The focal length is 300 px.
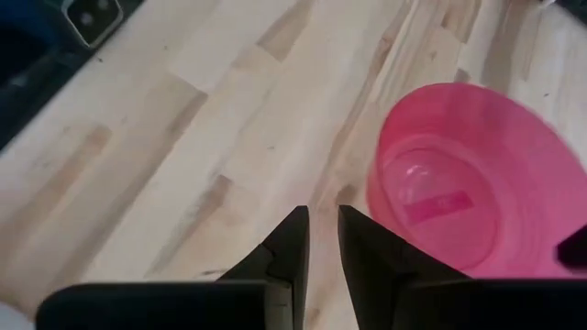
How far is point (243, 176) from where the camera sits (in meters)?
0.262

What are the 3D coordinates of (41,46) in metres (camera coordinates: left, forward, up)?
(0.205, 0.235, 0.095)

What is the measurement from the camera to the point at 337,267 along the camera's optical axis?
0.267m

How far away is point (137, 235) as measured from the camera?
0.749ft

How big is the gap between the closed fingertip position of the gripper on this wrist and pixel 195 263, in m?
0.167

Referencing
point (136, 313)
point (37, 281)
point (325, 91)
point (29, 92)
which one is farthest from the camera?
point (325, 91)

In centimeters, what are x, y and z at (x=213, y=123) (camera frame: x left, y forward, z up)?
(7.6, 26.4, 3.8)

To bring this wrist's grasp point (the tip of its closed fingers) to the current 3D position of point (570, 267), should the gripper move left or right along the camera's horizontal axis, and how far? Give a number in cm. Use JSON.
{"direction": "right", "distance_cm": 12.0}

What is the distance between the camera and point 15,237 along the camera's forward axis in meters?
0.207

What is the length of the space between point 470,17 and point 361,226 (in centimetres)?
42.8

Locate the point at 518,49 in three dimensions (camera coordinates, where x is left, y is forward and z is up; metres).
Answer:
(-0.301, 0.406, 0.159)

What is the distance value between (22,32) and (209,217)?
8.17 inches

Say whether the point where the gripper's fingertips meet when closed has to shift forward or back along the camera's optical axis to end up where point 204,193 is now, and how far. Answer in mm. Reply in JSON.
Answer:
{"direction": "forward", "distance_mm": 140}

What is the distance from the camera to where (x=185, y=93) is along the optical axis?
0.863 feet

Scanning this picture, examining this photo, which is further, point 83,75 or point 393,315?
point 83,75

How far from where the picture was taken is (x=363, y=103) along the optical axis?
314 mm

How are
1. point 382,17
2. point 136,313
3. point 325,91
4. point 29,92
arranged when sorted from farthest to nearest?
point 382,17, point 325,91, point 29,92, point 136,313

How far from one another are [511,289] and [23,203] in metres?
0.285

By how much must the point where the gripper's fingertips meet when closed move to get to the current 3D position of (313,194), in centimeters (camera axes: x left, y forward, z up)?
(-0.3, 16.7, -0.8)

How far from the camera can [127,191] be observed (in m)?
0.233

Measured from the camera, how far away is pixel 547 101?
39.9 cm

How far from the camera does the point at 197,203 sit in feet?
0.806

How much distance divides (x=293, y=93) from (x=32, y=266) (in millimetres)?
245

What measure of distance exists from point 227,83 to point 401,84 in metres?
0.190

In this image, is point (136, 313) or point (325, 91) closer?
point (136, 313)

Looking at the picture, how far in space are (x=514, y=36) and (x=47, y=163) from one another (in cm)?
55.1

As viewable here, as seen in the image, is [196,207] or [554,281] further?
[196,207]
